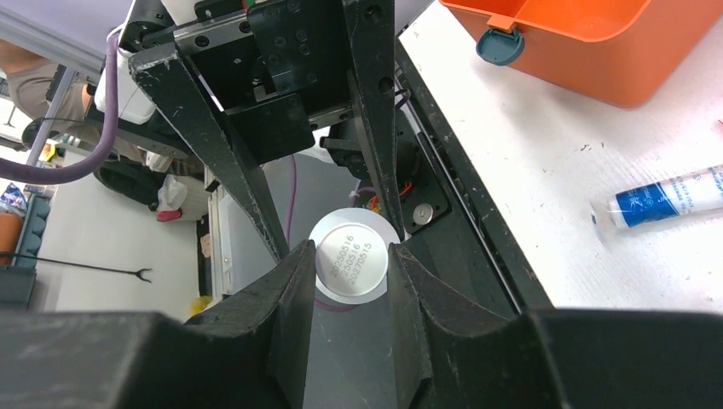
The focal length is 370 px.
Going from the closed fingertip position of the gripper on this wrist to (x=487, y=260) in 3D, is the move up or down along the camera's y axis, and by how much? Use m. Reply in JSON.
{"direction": "down", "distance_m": 0.046}

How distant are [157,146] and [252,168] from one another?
1.162 ft

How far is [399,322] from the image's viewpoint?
4.54 inches

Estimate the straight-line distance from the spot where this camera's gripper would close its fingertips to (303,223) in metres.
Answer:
0.537

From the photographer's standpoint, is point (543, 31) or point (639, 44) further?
point (543, 31)

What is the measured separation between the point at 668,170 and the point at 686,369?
0.390m

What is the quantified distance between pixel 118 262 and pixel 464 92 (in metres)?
2.530

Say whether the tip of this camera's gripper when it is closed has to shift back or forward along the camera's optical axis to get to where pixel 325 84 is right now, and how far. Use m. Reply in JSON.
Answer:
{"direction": "forward", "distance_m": 0.040}

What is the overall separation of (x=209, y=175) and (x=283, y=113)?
0.936 meters

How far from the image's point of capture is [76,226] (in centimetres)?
225.9

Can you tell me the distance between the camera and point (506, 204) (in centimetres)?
42.3

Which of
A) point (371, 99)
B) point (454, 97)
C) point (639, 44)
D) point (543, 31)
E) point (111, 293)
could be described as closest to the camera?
point (371, 99)

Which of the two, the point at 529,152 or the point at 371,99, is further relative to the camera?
the point at 529,152

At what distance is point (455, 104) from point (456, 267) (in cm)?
22.8

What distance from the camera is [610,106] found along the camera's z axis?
37.5 cm

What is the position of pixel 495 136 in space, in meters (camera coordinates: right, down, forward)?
(0.169, -0.083, 0.457)

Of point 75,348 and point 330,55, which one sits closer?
point 75,348

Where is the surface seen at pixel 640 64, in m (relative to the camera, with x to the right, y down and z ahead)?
(0.232, -0.115, 0.301)

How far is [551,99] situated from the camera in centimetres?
42.0

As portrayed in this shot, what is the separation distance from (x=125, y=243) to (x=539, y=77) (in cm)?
267.5

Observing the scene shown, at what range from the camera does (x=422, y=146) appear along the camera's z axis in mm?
535

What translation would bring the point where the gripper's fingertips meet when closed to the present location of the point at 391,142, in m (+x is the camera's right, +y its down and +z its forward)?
(0.019, -0.048, 0.033)

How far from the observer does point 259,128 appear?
0.642ft

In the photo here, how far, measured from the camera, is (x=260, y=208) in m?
0.182

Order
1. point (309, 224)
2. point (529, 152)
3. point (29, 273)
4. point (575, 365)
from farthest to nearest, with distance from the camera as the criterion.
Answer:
point (29, 273)
point (309, 224)
point (529, 152)
point (575, 365)

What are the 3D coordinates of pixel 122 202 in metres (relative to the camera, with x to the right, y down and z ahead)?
(-1.618, -0.010, 2.511)

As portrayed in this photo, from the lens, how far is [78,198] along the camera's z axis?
2334mm
